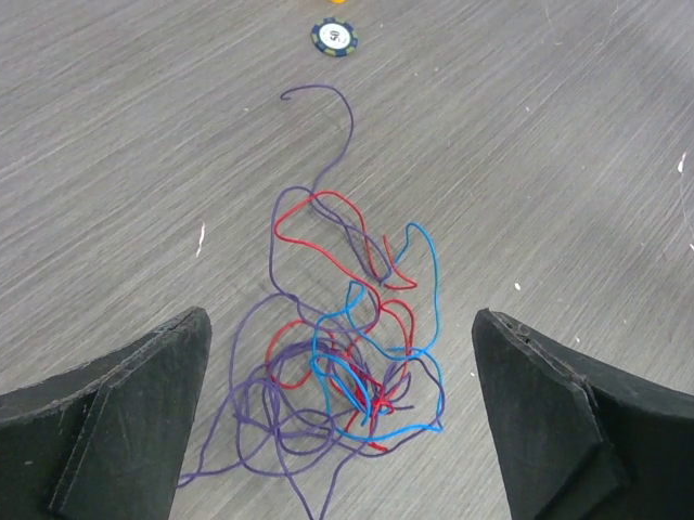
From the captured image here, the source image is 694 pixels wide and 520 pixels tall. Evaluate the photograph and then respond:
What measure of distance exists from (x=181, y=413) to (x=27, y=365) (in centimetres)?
22.2

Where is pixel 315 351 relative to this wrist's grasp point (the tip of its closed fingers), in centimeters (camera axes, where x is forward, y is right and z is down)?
(14.5, -2.0, 3.9)

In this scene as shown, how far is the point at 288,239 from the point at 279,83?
136 mm

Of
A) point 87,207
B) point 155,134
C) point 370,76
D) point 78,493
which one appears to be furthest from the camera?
point 370,76

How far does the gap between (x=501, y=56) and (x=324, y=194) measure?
0.762 feet

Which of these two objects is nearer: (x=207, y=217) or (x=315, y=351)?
(x=315, y=351)

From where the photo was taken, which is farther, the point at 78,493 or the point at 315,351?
the point at 315,351

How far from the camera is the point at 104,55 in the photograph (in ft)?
1.177

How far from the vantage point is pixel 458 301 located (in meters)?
0.351

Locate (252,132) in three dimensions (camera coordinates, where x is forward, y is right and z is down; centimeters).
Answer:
(36.3, -7.3, -9.8)

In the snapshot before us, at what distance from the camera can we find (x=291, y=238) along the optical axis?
34.1 centimetres

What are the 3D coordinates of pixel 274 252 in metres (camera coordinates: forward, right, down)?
(0.336, -0.051, -0.005)

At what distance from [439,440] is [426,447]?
0.035 ft

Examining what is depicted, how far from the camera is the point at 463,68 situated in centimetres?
42.5

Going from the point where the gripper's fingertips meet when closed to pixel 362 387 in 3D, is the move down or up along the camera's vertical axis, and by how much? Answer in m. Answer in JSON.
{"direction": "down", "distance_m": 0.065}

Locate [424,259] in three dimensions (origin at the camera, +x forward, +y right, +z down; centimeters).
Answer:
(35.7, 5.9, 0.0)

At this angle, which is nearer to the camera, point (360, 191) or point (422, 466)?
point (422, 466)

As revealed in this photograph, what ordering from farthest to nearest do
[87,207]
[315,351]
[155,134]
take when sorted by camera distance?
[155,134] → [87,207] → [315,351]

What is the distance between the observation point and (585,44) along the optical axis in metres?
0.468

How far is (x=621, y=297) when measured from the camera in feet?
1.249

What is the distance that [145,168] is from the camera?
0.337 m

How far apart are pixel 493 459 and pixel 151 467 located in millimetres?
275

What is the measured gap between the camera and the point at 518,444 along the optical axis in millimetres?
110

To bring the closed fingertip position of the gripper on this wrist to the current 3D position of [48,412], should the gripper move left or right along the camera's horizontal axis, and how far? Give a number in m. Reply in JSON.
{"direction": "left", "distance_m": 0.045}

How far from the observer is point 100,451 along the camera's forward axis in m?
0.082

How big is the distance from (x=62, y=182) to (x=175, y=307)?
4.62 inches

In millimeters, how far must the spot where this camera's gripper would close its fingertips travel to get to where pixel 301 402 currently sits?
177
